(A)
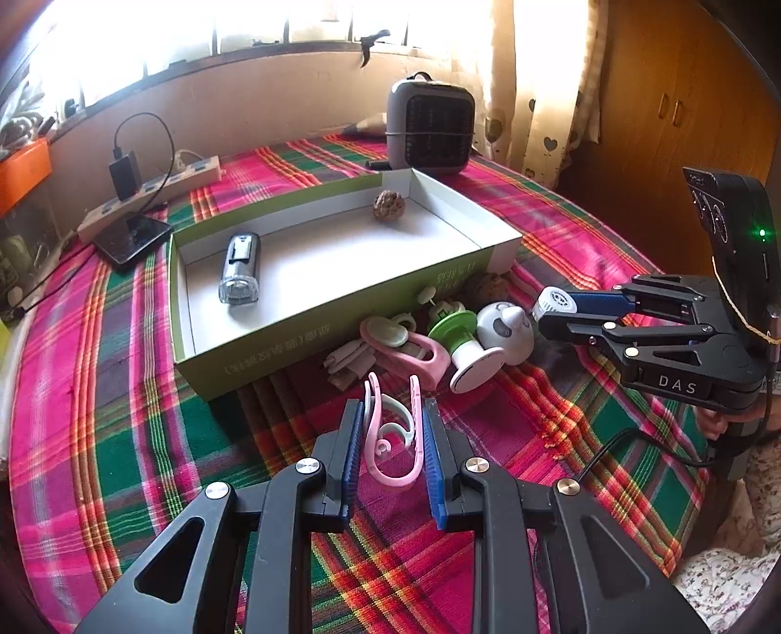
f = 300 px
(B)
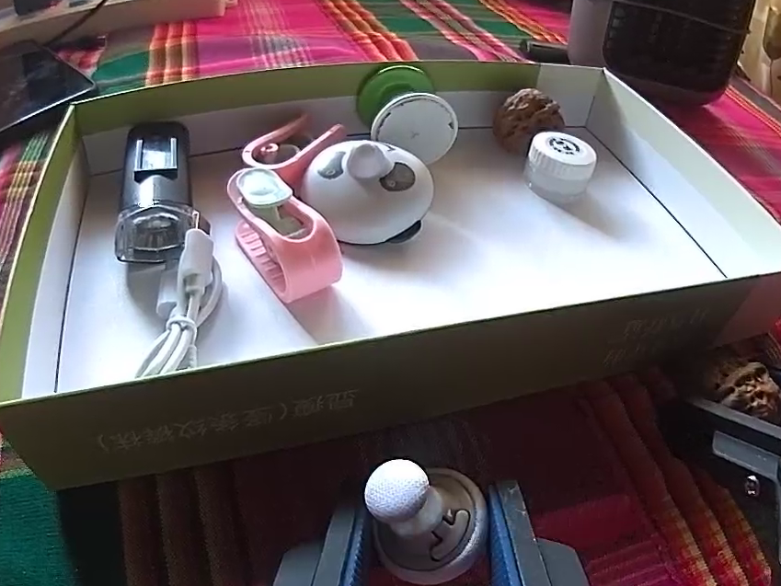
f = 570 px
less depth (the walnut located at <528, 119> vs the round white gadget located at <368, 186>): The round white gadget.
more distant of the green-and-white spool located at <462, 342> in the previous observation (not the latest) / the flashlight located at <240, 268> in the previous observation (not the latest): The flashlight.
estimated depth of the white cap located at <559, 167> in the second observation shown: 20 centimetres.
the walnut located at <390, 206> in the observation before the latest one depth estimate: 25 centimetres.
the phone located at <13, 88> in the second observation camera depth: 23 centimetres.
